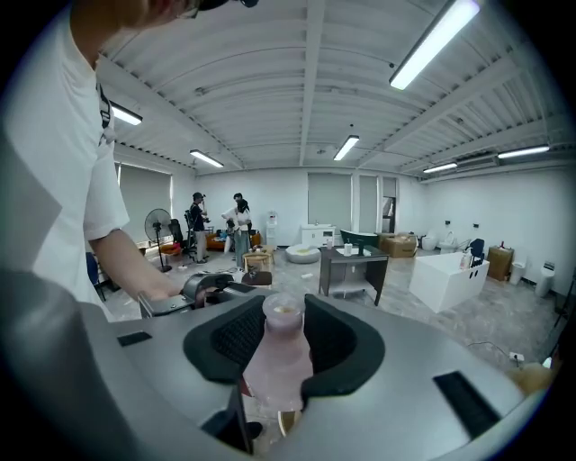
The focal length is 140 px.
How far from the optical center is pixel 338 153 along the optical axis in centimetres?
274.1

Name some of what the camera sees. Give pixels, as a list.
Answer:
- small container [281,360]

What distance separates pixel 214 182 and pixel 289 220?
3032 mm

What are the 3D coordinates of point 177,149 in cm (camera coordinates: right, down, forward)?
(-268.2, -196.1, 255.6)

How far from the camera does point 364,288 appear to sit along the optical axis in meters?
1.69

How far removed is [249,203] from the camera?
4.48 m

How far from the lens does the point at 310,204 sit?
14.572ft

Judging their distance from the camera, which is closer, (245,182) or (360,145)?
(360,145)

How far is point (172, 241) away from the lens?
131.40 inches

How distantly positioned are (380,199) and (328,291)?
4.29m

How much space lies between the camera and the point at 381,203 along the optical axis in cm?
429.9

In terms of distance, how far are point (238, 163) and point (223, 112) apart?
2209mm

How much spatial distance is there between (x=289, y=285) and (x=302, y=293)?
1.103 feet

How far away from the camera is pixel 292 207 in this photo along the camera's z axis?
442.9 centimetres

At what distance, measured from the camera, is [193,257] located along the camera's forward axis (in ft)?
11.07

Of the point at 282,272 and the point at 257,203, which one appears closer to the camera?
the point at 282,272

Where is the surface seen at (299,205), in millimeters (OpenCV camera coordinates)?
(451, -728, 4421)

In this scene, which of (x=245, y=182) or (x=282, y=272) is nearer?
(x=282, y=272)
